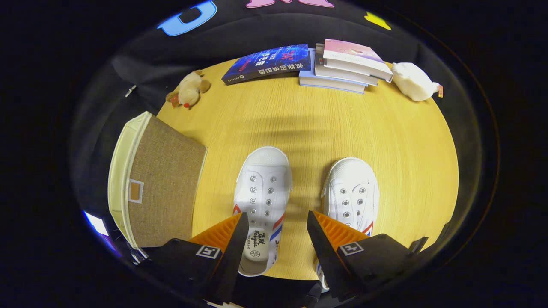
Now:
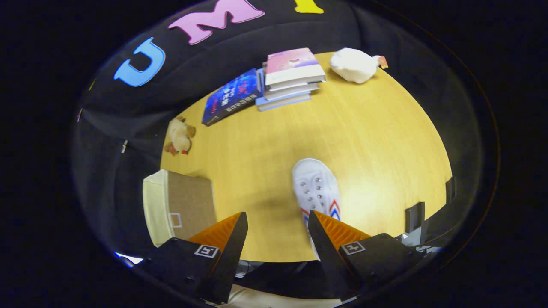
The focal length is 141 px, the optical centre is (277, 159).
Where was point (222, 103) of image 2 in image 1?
[256, 64]
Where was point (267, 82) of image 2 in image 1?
[324, 56]
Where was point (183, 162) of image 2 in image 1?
[181, 117]
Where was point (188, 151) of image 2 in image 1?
[192, 106]
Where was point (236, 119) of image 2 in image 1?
[265, 85]
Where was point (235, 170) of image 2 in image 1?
[242, 143]
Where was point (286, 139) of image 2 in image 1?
[326, 125]
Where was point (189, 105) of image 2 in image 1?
[214, 63]
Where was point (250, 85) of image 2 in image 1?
[299, 55]
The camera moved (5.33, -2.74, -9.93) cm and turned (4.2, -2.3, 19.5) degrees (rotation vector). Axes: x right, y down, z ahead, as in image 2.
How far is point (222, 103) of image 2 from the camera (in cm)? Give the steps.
Same point in image 1: (256, 64)
Lens distortion: too large to triangulate
Depth by eye ~ 43.3 cm
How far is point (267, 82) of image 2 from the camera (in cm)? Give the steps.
Same point in image 1: (324, 56)
Lens distortion: too large to triangulate
Depth by eye ~ 33.0 cm
